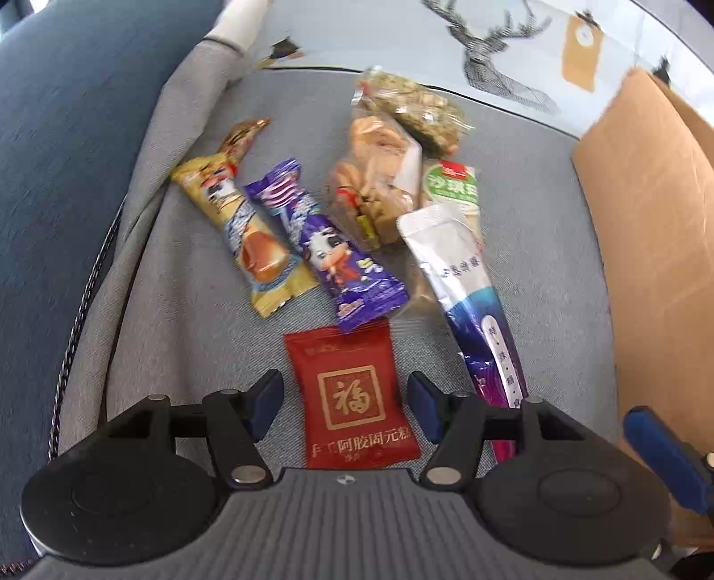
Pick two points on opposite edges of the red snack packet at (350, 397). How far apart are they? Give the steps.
Physical span: about 4.6 cm
Edges: (305, 406), (398, 388)
Span in pixels = sqrt((398 - 305)^2 + (406 - 388)^2) = 95 px
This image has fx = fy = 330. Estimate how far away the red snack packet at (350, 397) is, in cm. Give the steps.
Distance = focal length * physical span / span in pixels = 330 * 4.6 / 95 = 16.0 cm
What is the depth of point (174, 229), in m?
0.175
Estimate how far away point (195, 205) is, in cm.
19.2
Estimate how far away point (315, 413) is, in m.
0.151
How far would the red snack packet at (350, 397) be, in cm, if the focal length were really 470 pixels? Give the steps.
Distance = focal length * physical span / span in pixels = 470 * 4.6 / 95 = 22.8 cm
